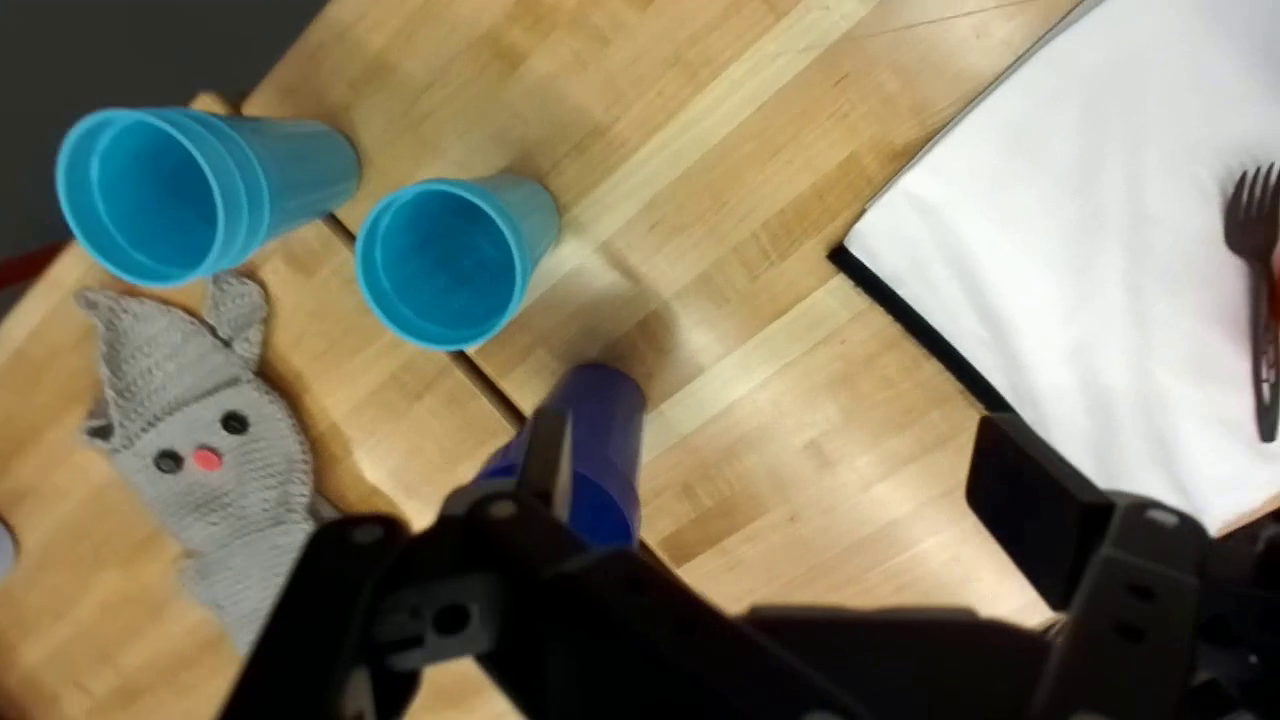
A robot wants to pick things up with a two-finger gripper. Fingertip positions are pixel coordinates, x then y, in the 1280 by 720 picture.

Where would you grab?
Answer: [[132, 87], [206, 290]]

